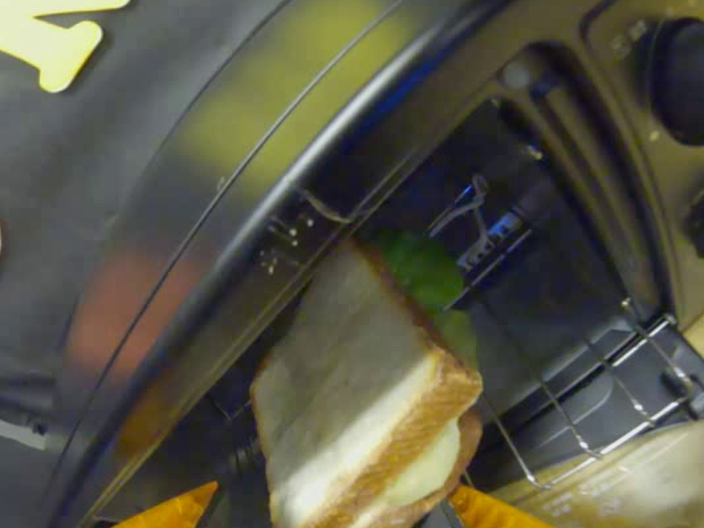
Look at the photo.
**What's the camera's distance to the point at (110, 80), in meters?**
~0.426 meters

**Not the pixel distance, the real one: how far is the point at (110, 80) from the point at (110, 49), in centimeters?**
~5.0 centimeters

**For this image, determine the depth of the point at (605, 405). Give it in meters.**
~0.148 meters

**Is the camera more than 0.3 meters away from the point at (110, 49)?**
yes

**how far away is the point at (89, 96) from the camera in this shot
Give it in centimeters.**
~42.5 centimeters

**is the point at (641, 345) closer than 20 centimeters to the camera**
yes

